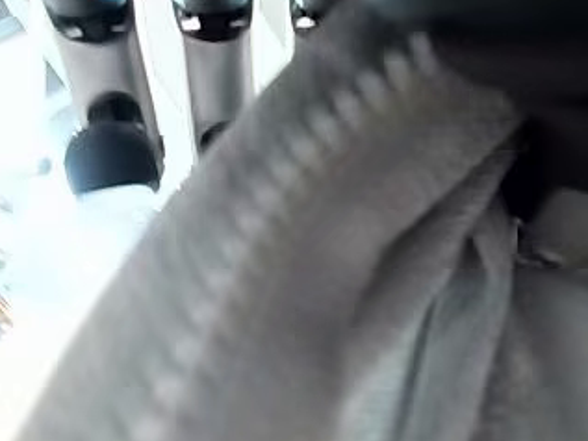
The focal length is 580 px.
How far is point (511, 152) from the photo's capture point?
0.078 meters

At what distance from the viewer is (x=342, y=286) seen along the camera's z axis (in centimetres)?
7.3

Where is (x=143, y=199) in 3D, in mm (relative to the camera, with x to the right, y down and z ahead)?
(-32, -4, 125)

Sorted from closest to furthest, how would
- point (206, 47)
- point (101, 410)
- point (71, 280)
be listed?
point (101, 410)
point (206, 47)
point (71, 280)

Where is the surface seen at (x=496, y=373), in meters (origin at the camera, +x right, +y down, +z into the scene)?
(0.031, 0.024, 0.088)

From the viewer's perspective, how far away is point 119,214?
12.3cm

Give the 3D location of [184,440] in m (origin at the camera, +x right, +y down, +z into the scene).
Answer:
(-0.012, 0.024, 0.060)

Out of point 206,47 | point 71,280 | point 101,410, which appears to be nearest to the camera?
point 101,410

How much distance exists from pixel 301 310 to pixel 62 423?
0.029 m

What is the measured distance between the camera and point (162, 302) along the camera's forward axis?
2.57 inches

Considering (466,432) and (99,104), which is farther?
(99,104)

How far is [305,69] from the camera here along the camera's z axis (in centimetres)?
7.4

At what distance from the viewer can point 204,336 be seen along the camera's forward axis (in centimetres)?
6.4

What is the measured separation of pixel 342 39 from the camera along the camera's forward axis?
0.241 feet

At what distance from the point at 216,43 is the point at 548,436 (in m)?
0.093

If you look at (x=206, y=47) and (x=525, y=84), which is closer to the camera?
(x=525, y=84)

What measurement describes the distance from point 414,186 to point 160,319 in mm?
36

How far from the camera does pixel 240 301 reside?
6.6 cm

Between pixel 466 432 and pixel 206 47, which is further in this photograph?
pixel 206 47

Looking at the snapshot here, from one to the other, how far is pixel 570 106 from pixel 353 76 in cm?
2.5

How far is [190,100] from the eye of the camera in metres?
0.142

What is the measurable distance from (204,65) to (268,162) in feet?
0.198

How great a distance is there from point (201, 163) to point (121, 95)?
0.058 metres
